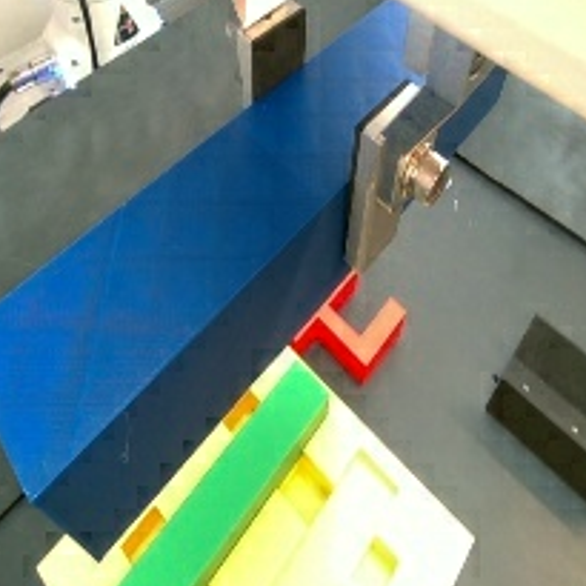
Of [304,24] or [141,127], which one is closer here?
[304,24]

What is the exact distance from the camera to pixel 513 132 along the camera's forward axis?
57.7cm

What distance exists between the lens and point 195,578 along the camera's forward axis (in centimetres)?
29.7

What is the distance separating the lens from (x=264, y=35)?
144 millimetres

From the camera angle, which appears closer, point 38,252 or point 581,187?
point 38,252

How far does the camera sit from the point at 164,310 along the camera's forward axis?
0.11 m

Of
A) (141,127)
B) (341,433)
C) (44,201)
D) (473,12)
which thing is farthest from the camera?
(141,127)

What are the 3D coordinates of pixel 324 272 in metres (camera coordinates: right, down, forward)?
(0.010, -0.005, 0.150)

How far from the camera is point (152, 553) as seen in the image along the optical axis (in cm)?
30.3

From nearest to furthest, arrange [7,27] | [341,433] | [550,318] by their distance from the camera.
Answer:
[341,433] < [550,318] < [7,27]

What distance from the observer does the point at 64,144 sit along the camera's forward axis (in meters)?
0.41

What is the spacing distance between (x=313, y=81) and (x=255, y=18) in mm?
26

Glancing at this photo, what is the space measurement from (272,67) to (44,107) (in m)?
0.33

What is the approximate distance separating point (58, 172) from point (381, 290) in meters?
0.34

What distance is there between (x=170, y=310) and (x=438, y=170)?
78 mm

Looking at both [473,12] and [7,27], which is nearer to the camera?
[473,12]

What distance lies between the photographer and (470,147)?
1.978 feet

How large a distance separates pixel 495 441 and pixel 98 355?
41.3 centimetres

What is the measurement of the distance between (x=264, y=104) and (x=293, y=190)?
3.3 centimetres

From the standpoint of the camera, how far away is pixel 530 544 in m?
0.39

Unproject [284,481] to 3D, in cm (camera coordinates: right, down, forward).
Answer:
(-0.7, 11.7, 37.0)

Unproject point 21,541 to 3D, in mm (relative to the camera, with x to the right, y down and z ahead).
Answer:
(-233, 160, 380)

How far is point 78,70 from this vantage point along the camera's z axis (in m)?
0.56
